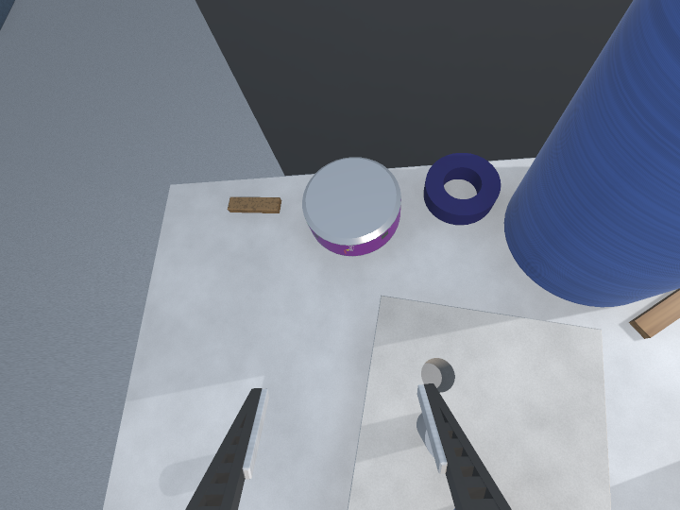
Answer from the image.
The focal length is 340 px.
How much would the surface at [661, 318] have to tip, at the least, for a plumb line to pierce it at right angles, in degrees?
0°
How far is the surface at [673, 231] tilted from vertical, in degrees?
1°
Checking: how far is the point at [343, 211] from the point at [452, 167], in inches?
4.2 in
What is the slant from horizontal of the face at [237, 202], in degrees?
1°
